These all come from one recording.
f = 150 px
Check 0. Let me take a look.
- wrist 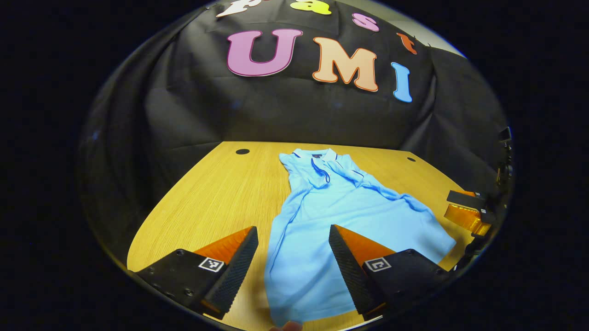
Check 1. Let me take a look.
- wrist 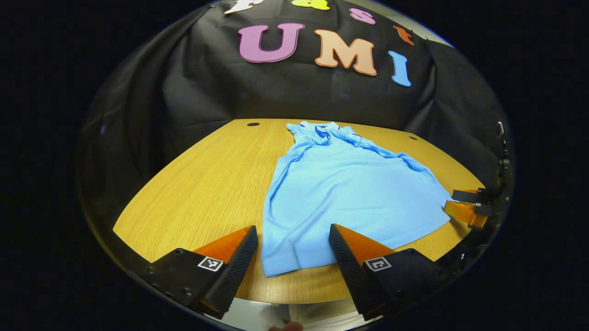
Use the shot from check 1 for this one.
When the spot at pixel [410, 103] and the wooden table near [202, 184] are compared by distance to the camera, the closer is the wooden table near [202, 184].
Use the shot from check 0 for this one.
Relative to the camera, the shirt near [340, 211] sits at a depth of 10.7 in.
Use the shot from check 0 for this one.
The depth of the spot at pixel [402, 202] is 11.6 in.
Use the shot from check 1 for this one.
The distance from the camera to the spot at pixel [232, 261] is 2.9 in.
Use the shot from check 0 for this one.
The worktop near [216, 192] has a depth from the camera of 11.8 in.
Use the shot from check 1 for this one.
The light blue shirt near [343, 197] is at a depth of 8.3 in.
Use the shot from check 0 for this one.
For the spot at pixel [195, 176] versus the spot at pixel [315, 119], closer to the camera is the spot at pixel [195, 176].
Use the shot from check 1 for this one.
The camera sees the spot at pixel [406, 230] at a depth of 5.6 in.
